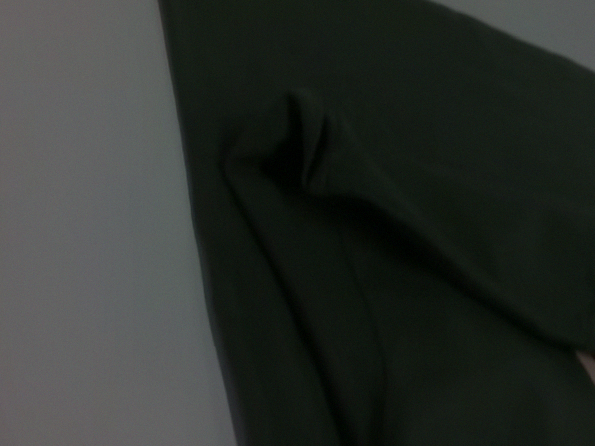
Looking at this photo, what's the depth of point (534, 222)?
Looking through the camera, point (534, 222) is about 37.0 cm away.
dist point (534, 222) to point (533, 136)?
In the real scene, point (534, 222) and point (533, 136) are separated by 9.4 cm, point to point.
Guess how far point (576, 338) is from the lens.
By my estimate, point (576, 338) is 31.6 cm from the camera.
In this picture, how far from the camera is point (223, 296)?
From the viewpoint of this photo, point (223, 296) is 22.3 cm away.
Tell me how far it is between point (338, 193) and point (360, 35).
distance from point (338, 193) to point (360, 35) is roughly 16.9 cm
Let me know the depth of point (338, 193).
The z-distance from the camera to point (338, 193) is 26.0 cm.
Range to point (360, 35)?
Point (360, 35) lies at roughly 39.3 cm from the camera.
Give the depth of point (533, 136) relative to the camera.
The depth of point (533, 136) is 44.1 cm.
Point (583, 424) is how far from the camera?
Looking through the camera, point (583, 424) is about 28.0 cm away.
